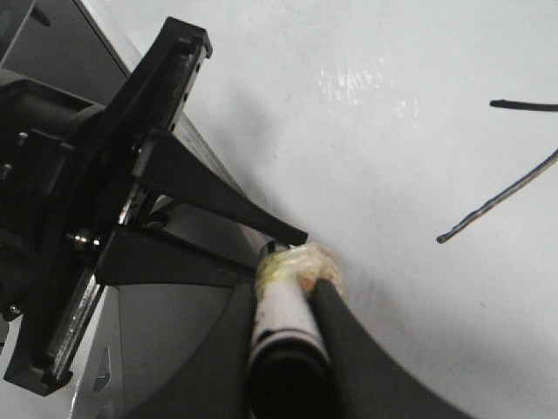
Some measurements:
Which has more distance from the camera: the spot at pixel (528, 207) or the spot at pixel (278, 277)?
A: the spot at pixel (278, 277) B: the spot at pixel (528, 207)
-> B
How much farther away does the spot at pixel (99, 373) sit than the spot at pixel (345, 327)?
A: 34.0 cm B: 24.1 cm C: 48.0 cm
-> A
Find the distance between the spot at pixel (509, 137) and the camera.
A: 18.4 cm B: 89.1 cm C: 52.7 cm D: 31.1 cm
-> A
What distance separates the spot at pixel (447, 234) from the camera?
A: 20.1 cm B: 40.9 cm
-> A
